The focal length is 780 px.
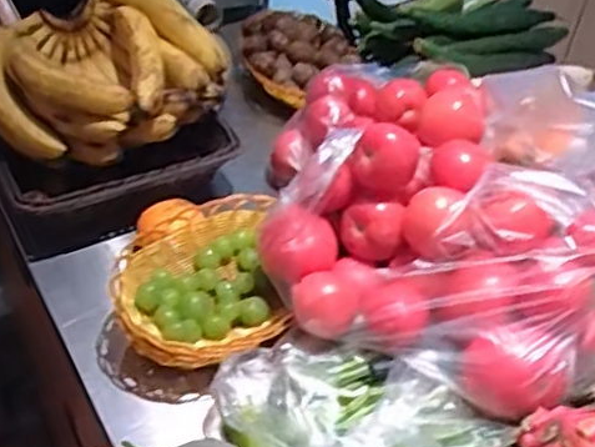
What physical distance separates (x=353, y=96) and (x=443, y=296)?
1.236 ft

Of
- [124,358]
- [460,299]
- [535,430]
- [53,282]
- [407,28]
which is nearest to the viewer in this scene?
[535,430]

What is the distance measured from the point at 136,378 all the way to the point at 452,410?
314 mm

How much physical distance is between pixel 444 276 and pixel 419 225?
0.190 ft

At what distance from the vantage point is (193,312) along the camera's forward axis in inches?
30.90

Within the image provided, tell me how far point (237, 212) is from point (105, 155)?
164mm

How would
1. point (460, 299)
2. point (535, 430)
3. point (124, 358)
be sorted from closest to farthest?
point (535, 430)
point (460, 299)
point (124, 358)

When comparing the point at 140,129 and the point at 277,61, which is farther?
the point at 277,61

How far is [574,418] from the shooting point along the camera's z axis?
62.9cm

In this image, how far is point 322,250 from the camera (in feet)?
2.566

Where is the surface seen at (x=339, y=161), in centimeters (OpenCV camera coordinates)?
(4.2, -6.1, 78.3)

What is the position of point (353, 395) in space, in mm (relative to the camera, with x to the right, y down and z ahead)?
(52, 161, 725)

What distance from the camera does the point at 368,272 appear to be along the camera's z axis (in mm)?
767

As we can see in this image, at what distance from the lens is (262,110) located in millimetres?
1165

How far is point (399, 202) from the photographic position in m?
0.794

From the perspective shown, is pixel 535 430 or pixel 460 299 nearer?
pixel 535 430

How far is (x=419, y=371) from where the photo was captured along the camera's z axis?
2.382ft

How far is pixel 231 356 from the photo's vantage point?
75.6 cm

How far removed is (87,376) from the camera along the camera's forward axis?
0.776m

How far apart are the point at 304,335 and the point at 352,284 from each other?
0.076m

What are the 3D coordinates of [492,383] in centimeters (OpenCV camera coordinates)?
(17.2, 14.2, 69.4)

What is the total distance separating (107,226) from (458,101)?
429mm

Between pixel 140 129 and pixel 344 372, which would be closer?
pixel 344 372
